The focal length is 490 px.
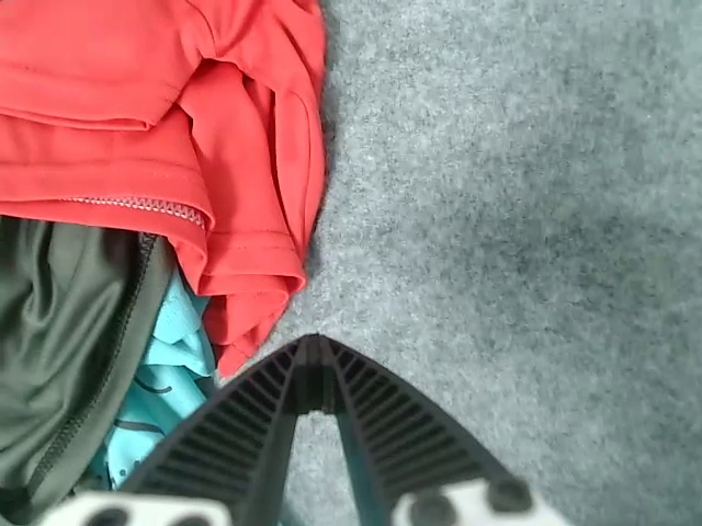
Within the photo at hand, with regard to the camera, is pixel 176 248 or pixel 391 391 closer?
pixel 391 391

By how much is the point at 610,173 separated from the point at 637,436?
10.7cm

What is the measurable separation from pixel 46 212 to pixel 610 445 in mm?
237

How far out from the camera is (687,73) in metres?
0.201

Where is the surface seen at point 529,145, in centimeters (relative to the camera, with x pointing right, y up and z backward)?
(7.6, 5.0, -21.0)

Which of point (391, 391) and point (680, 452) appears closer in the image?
point (391, 391)

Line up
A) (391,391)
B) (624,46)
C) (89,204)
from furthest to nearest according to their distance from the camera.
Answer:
(624,46)
(89,204)
(391,391)

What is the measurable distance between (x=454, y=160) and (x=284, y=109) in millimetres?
76

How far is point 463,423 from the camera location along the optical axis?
20.9 centimetres

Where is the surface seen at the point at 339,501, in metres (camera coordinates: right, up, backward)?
(-0.004, -0.103, -0.215)

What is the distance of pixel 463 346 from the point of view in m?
0.210

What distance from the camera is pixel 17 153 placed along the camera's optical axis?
0.197 meters

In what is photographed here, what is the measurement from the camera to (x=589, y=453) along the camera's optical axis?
0.200 metres

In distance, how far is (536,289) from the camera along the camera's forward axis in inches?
8.15

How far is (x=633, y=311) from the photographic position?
201 millimetres

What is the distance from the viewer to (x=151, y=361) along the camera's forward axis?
0.651 ft

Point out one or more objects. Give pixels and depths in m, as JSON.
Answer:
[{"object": "teal shirt", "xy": [166, 378], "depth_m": 0.213}, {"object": "dark green shirt", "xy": [55, 330], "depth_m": 0.192}]

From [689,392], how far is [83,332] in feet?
0.780
